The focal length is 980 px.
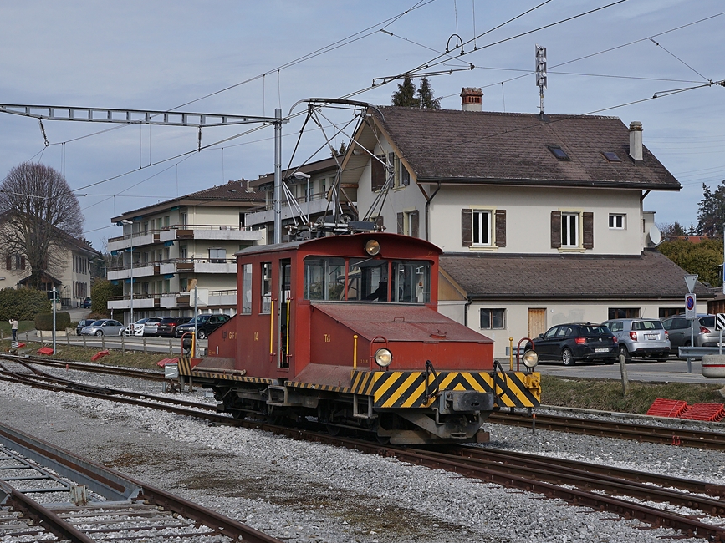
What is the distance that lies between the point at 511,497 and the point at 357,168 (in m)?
37.3

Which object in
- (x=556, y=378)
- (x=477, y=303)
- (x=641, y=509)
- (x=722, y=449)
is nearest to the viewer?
(x=641, y=509)

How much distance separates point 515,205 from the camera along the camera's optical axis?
40.7m

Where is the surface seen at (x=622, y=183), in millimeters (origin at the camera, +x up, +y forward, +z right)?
(3739, 41146, 11012)

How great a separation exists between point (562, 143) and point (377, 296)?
30861mm

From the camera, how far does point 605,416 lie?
1961 cm

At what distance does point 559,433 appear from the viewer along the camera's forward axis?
16156mm

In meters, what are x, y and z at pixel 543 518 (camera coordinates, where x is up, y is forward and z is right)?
(-2.20, 8.66, 1.61)

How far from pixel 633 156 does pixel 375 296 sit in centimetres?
3166

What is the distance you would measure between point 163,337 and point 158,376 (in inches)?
1190

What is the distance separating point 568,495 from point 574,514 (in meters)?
0.69

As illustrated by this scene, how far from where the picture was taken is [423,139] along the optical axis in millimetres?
41528

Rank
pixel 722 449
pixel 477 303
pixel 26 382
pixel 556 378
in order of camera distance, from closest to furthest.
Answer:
pixel 722 449, pixel 556 378, pixel 26 382, pixel 477 303

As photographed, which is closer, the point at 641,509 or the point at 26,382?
the point at 641,509

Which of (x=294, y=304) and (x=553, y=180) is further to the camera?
(x=553, y=180)

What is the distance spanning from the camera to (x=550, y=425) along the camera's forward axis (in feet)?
55.2

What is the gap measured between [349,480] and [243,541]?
3381mm

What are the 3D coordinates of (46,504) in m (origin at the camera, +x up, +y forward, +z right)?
(-2.26, 9.64, -3.05)

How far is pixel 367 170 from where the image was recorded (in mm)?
45982

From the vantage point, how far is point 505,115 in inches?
1760

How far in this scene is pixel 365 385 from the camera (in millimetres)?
12526

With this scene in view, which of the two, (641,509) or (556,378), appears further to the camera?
(556,378)

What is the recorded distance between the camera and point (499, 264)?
3947 cm
